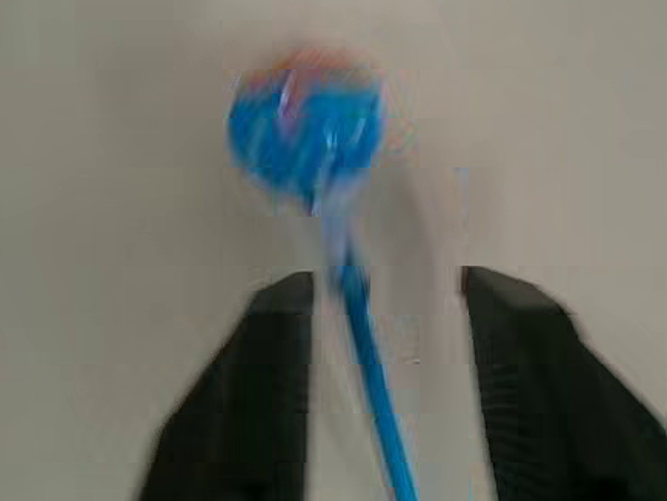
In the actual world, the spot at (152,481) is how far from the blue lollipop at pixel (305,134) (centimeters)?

That's roughly 6.1 centimeters.

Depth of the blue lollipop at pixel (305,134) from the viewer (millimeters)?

About 105 millimeters.

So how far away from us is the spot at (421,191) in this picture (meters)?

0.123 meters, roughly.

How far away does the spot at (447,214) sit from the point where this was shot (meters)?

0.123 meters, roughly.

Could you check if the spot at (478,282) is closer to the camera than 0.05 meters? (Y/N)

N

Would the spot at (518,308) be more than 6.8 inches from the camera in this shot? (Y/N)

N

